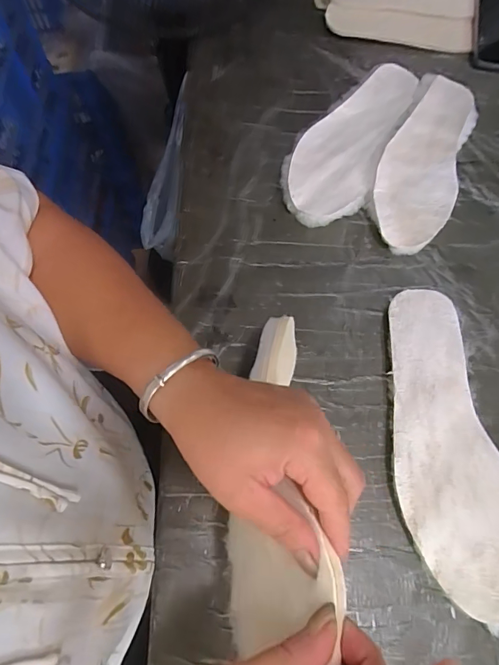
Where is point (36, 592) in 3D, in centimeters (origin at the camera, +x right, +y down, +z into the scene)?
(-10.4, 12.8, 20.6)

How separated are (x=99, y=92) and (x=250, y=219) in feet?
2.175

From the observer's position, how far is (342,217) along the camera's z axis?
48.0 centimetres

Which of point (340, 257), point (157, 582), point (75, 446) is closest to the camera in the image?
point (75, 446)

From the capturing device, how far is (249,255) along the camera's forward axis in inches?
18.03

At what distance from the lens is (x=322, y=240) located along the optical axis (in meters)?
0.474

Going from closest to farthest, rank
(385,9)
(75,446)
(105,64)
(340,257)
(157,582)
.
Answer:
(75,446)
(157,582)
(340,257)
(385,9)
(105,64)

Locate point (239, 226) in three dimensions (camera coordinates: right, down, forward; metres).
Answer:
(-0.011, -0.119, 0.471)

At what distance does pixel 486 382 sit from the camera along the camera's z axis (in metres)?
0.404

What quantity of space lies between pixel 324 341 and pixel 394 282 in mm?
107

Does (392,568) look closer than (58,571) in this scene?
No

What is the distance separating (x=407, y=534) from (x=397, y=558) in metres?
0.020

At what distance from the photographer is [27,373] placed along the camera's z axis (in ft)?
0.741

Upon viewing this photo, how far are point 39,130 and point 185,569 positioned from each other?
79.5cm

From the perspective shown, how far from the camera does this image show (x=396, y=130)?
52.0 centimetres

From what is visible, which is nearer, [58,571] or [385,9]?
[58,571]

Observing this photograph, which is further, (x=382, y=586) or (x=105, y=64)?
(x=105, y=64)

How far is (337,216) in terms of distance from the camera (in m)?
0.471

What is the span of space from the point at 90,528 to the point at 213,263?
0.282 meters

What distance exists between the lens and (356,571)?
33.6cm

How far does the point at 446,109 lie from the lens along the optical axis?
1.737ft

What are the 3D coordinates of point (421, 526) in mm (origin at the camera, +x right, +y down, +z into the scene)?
(139, 157, 339)

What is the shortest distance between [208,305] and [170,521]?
203 mm
